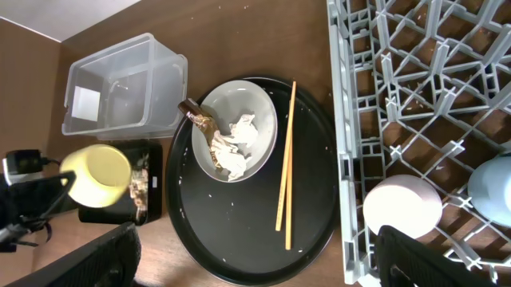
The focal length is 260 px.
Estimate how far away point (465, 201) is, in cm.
23.7
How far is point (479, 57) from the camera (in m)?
0.310
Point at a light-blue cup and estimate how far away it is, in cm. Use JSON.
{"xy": [491, 187], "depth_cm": 24.1}
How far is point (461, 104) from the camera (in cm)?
31.6
